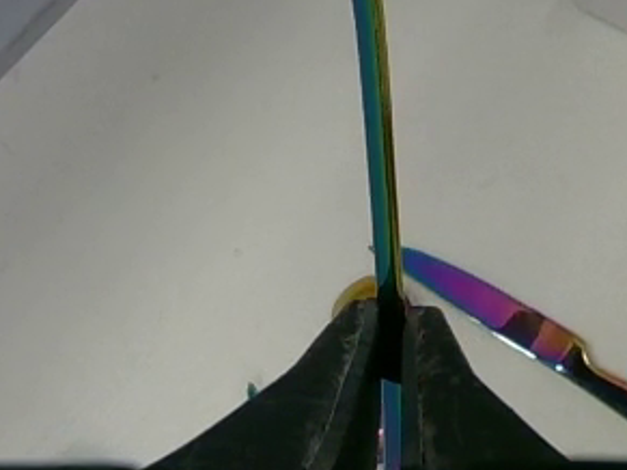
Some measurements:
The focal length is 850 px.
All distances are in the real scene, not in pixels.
### What is the Euclidean distance between the spot at 22,216 and the spot at 50,7?
Looks like 146 millimeters.

### Range to the spot at 50,7?
It's 566 millimeters away.

### What is the distance between the camera and the spot at 608,389?
Maybe 362 millimeters.

### Of the spot at 22,216 and the spot at 440,259, which is a longer way from the camera?
The spot at 22,216 is further.

